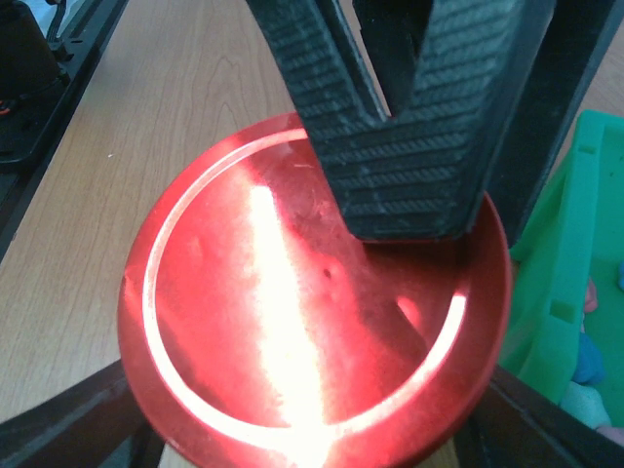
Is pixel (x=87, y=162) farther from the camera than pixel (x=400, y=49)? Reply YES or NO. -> YES.
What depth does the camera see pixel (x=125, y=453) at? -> The depth is 6.7 centimeters.
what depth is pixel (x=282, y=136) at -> 7.4 centimeters from the camera.
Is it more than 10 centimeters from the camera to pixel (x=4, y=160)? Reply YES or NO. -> YES.
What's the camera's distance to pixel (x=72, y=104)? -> Pixel (x=72, y=104) sits about 31.8 centimeters away.
